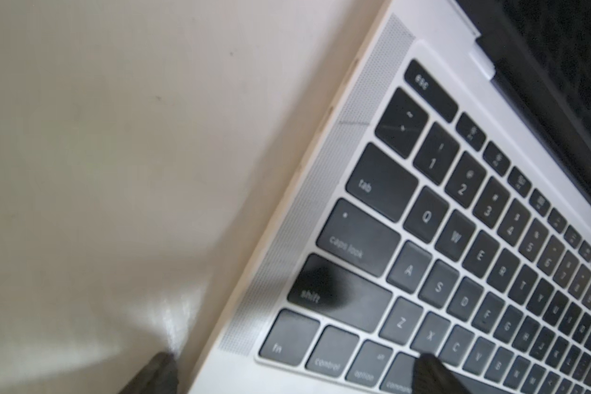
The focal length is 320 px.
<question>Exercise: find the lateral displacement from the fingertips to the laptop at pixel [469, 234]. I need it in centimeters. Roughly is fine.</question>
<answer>right 7</answer>
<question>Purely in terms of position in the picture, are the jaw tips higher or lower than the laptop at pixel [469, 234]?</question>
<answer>lower</answer>
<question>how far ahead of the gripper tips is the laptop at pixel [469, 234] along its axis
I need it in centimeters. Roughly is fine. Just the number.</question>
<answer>4</answer>
